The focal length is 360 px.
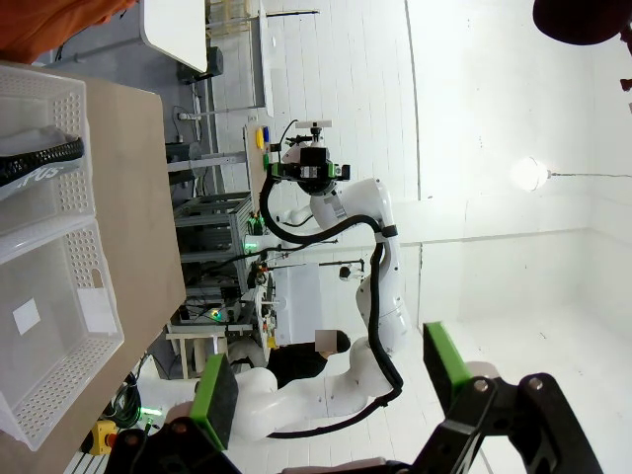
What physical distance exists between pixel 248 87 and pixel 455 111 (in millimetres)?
2262

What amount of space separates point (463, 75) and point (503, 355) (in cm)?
310.6

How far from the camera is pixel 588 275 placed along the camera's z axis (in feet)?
12.365

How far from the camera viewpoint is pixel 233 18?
306.6cm

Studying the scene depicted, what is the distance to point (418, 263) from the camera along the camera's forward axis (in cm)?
404.7

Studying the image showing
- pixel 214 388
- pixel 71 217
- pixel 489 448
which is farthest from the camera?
pixel 489 448

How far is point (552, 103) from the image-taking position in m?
3.355

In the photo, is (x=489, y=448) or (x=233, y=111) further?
(x=233, y=111)

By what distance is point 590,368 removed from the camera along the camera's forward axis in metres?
2.749

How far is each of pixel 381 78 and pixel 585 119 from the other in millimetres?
2709

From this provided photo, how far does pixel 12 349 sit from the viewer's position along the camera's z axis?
1.228 feet

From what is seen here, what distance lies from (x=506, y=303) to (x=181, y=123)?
432.4 cm

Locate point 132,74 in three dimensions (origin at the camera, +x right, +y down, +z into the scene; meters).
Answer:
(-1.204, -1.166, 2.060)

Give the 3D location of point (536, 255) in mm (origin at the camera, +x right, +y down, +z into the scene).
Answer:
(2892, 133, 3913)

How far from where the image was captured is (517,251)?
391.9 cm

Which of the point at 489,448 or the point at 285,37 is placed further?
the point at 285,37

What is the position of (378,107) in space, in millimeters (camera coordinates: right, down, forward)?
(749, -1471, 3590)

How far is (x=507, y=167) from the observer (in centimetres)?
365.7

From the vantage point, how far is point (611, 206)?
10.641 feet

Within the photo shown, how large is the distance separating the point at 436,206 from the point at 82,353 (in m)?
3.881

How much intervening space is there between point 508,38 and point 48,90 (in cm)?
442.4

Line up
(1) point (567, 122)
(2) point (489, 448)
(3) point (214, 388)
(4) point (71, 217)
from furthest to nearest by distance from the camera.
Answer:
(1) point (567, 122), (2) point (489, 448), (4) point (71, 217), (3) point (214, 388)

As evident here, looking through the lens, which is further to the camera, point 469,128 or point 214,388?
point 469,128
